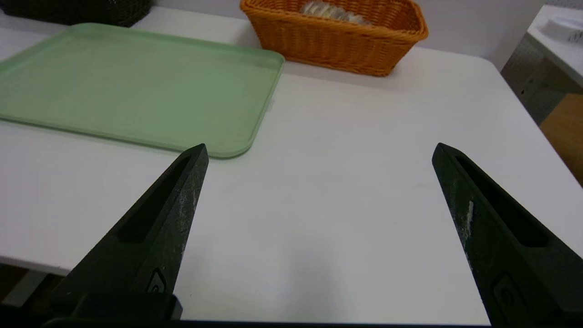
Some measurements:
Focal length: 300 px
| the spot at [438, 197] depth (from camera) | 32.1 cm. |
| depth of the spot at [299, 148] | 35.6 cm. |
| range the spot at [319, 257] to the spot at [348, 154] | 14.3 cm. |
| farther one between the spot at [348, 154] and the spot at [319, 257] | The spot at [348, 154]. |
